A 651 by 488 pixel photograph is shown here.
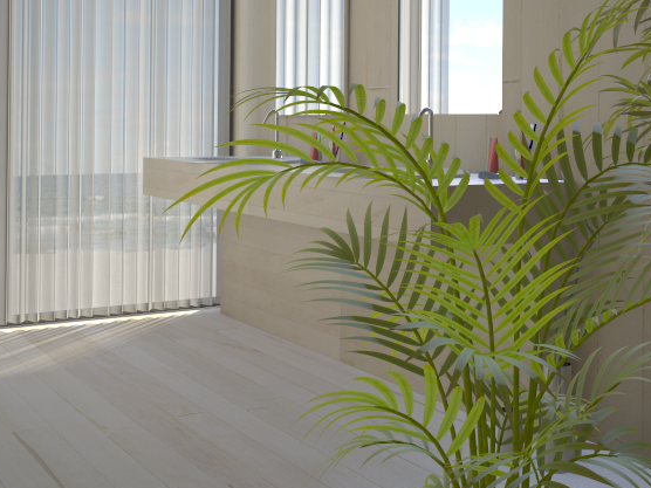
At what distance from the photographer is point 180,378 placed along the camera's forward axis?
13.0 feet

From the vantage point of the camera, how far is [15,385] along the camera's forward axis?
12.8 ft

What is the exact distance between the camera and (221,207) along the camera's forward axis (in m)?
4.17

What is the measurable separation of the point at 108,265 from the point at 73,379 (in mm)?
1126

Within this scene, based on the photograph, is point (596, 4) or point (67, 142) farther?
point (67, 142)

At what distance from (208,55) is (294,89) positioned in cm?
392

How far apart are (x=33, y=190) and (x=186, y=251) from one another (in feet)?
2.60

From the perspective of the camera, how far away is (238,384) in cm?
387

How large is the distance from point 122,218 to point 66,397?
1449mm

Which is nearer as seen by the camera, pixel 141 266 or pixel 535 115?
pixel 535 115

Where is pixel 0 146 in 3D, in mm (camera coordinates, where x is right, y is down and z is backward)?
(-1447, -442, -4753)

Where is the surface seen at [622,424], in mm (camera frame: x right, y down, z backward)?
(857, 519, -3016)

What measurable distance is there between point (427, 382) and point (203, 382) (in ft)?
8.33

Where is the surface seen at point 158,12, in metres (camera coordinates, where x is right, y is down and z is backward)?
(-0.81, -1.13, -5.04)

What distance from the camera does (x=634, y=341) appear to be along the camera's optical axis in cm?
295

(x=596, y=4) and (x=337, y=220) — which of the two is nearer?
(x=596, y=4)

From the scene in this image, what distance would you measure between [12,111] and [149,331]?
3.84 feet

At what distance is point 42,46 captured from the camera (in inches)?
189

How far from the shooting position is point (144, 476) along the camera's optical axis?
2909 mm

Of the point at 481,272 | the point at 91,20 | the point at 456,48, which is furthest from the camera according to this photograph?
the point at 91,20

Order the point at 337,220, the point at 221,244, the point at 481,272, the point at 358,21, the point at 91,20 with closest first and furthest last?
the point at 481,272 → the point at 337,220 → the point at 358,21 → the point at 91,20 → the point at 221,244

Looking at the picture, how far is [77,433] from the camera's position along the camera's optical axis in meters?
3.31

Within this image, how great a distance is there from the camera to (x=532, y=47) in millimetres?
3249
